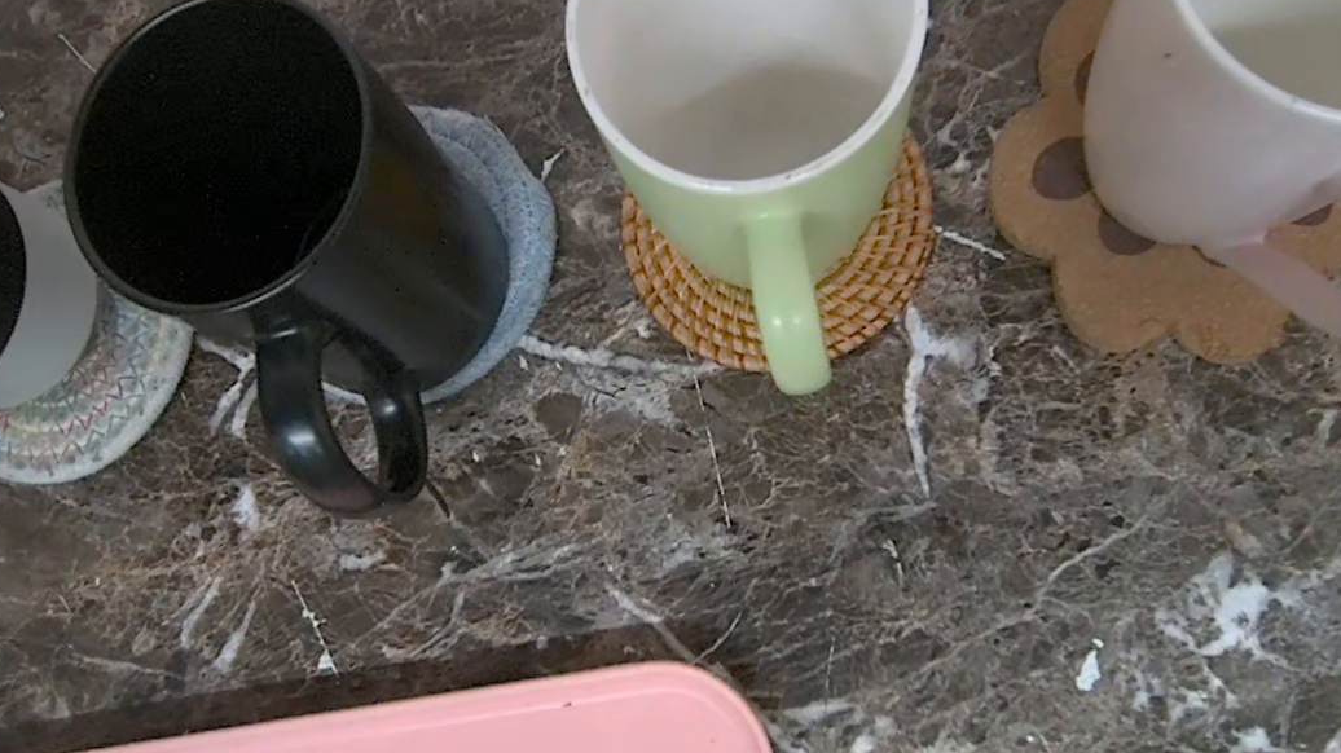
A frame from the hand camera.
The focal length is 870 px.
Q1. To move the black cup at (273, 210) away from the middle of the image, do I slide it right or left?
A1. left

Q2. If a marble started at the black cup and rolled straight toward the right edge of the photo, would it cross the photo's centre line?
A2. yes

Q3. If the photo were rotated 180 degrees, which side would the paw-shaped coaster at (1135, 290) end up on, left or right?
A3. left

